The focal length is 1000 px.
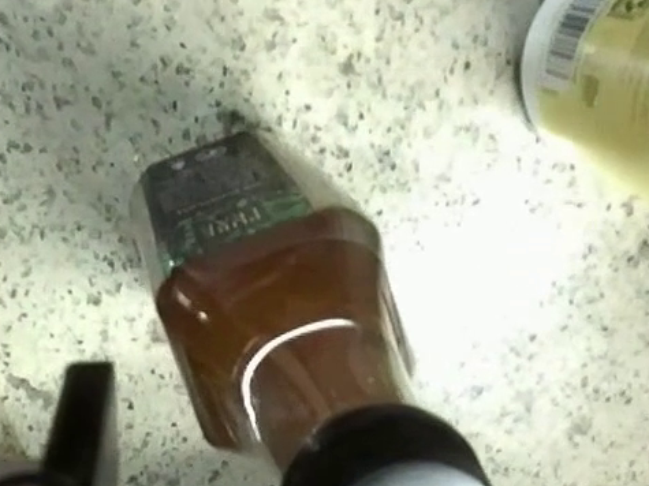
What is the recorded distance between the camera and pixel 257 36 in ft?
1.20

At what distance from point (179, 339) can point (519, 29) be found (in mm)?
205

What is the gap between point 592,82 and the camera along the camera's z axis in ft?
1.12

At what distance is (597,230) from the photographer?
429mm

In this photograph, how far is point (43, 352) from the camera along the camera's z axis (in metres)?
0.38

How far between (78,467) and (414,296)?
0.30 metres

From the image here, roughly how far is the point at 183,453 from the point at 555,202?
18.3cm

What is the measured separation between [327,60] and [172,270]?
142 millimetres

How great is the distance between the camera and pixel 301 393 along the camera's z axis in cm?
22.4

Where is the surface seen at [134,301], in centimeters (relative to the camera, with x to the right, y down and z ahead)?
(-7.4, 2.3, 38.5)

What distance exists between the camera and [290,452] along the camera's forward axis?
0.22 metres

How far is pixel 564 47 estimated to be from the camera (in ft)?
1.19

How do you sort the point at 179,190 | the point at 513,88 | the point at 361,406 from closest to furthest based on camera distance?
the point at 361,406 → the point at 179,190 → the point at 513,88

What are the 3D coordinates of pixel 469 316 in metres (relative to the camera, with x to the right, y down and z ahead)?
(0.059, 0.031, 0.426)

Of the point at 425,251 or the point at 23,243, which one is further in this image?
the point at 425,251

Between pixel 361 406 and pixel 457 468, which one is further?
pixel 361 406

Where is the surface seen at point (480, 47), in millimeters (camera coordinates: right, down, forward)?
(57, -73, 391)

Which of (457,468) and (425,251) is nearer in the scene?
(457,468)

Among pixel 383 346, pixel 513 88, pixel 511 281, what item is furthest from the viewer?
pixel 511 281

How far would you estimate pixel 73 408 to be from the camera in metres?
0.14

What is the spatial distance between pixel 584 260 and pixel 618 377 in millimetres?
60

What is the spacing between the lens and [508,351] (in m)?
0.44

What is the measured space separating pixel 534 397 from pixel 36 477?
0.36 m
